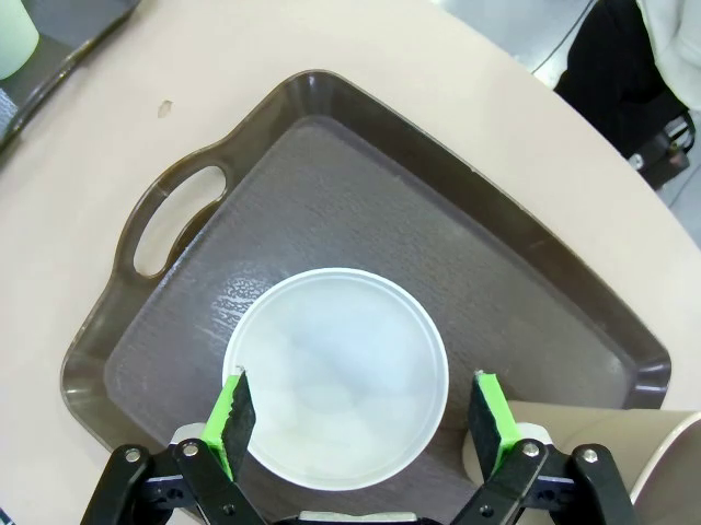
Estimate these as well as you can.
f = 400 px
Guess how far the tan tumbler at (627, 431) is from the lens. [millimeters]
117
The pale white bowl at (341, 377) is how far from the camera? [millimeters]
230
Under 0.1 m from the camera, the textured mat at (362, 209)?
No
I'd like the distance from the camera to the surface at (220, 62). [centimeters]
27.2
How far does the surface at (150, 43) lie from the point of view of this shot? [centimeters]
26.8
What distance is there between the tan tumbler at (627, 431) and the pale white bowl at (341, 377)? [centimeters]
15.9
